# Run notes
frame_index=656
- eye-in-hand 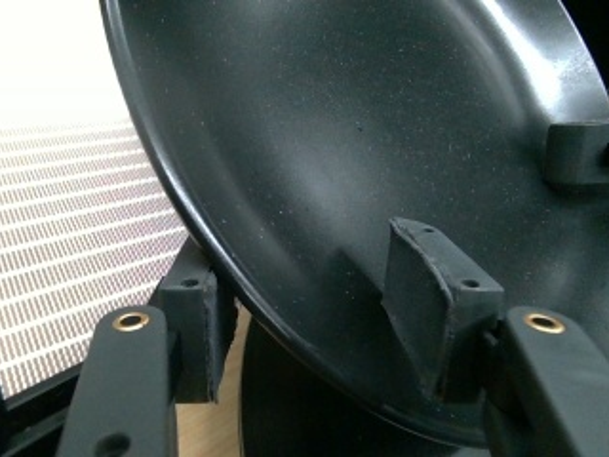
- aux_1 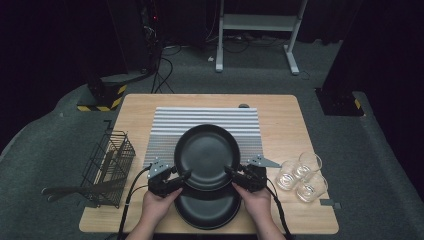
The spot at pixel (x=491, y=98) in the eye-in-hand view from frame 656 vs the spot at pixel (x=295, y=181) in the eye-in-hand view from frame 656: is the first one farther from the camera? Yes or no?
Yes.
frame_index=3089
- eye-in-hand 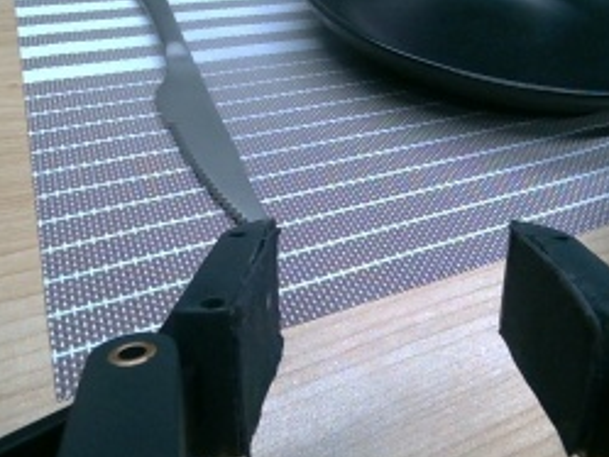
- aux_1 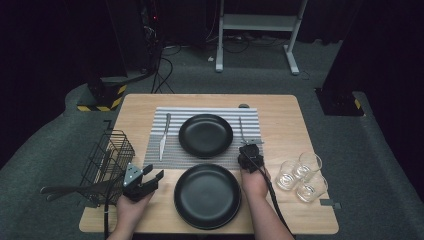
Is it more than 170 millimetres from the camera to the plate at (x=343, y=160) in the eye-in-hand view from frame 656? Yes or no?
No.
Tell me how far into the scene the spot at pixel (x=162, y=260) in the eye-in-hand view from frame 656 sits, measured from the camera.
Its depth is about 179 millimetres.
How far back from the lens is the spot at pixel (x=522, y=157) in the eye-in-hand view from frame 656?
The camera is 185 millimetres from the spot at pixel (x=522, y=157) in the eye-in-hand view from frame 656.
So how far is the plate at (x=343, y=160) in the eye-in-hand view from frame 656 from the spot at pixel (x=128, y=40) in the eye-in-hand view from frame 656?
approx 69 millimetres
